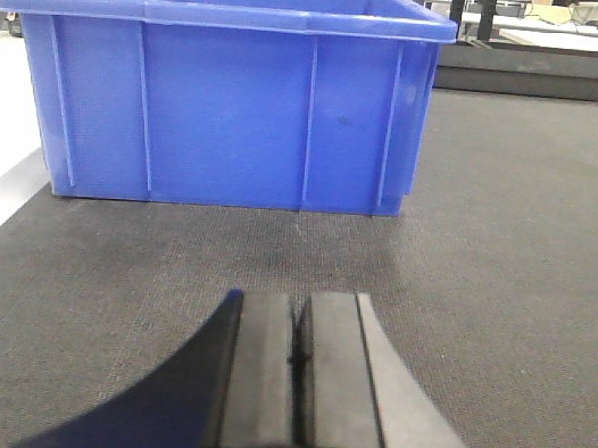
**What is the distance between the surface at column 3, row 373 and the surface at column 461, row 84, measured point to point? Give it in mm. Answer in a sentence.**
The surface at column 461, row 84 lies at a distance from the surface at column 3, row 373 of about 940 mm.

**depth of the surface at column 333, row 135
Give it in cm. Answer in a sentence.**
The camera is separated from the surface at column 333, row 135 by 47.4 cm.

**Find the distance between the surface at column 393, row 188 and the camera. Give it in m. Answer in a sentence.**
From the viewpoint of this photo, the surface at column 393, row 188 is 0.501 m away.

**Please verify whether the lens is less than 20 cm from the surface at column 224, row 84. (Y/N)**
N

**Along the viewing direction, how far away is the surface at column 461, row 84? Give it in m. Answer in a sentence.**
From the lens, the surface at column 461, row 84 is about 1.047 m away.

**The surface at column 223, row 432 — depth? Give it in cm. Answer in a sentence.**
In camera coordinates, the surface at column 223, row 432 has a depth of 7.1 cm.

